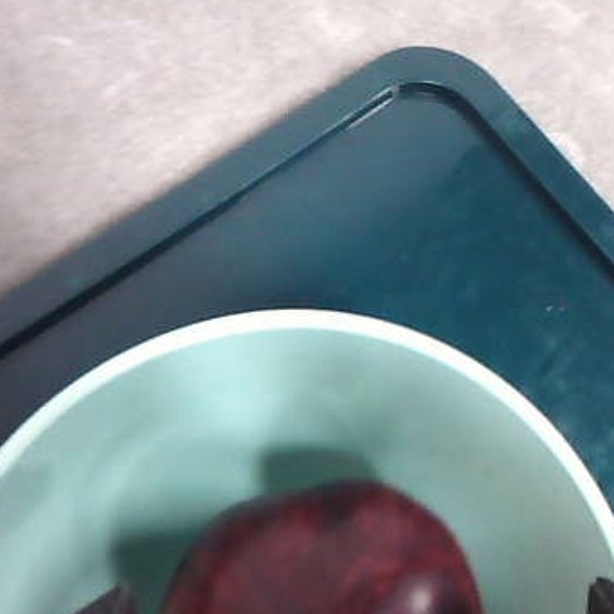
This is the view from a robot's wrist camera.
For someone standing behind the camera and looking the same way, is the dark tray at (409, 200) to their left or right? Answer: Right
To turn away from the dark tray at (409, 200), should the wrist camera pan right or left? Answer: Left
